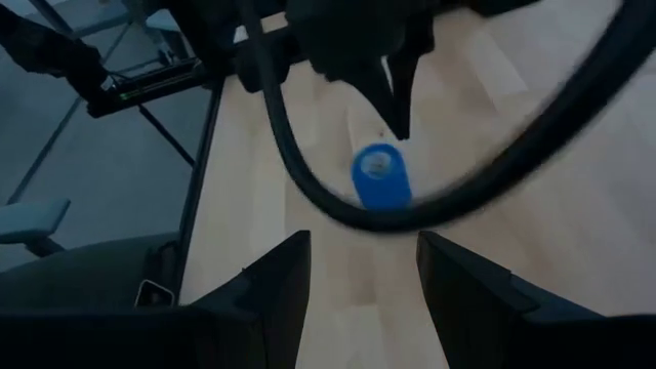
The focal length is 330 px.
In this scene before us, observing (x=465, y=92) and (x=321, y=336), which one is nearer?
(x=321, y=336)

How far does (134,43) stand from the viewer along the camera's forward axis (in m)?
2.869

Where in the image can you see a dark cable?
(333, 207)

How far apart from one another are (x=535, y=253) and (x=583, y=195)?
7.6 cm

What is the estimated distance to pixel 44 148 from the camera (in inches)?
86.02

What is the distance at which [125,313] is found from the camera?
0.035m

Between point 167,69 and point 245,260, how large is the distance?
47.1 centimetres

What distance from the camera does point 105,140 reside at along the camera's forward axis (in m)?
2.059

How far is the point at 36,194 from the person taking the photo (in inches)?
75.18

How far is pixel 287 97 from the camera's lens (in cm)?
50.7

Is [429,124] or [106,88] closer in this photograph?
[429,124]

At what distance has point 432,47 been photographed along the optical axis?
0.671 feet

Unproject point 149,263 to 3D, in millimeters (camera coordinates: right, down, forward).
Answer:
(-185, 79, 335)

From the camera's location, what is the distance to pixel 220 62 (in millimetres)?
579

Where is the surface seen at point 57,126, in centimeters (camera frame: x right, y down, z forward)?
(-193.4, -42.5, 232.0)

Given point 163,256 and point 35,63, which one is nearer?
point 163,256

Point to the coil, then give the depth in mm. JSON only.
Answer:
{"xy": [381, 176], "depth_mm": 296}

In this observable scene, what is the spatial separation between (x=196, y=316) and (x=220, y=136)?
49.0cm

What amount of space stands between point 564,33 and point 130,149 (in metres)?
2.109
